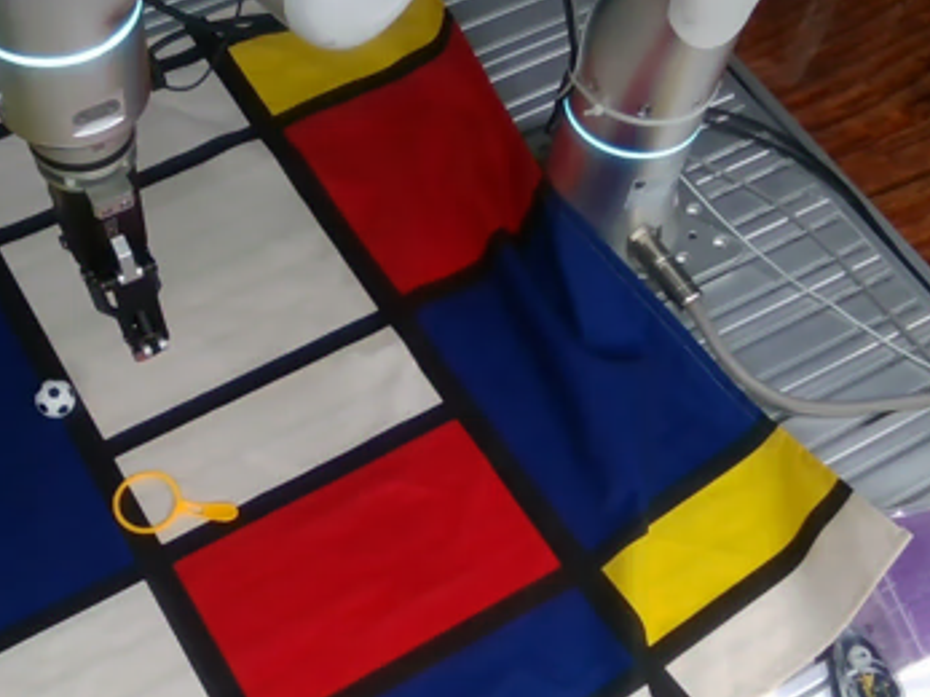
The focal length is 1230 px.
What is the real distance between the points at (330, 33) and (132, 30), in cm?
14.0
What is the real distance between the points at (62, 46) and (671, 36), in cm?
51.4
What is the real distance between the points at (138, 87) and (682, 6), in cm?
43.9
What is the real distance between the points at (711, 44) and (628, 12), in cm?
7.0
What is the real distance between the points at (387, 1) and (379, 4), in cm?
0.6
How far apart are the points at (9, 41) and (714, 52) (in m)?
0.584
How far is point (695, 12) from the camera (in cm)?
92.5
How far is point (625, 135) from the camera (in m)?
1.061
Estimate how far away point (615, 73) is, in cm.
101.6
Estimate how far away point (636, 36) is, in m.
0.977
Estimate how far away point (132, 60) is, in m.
0.717
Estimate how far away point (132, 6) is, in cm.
68.6
